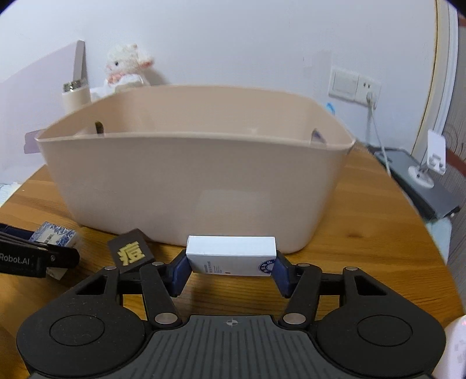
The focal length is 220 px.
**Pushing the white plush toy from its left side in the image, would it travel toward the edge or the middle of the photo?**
the middle

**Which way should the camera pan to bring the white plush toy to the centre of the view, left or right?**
left

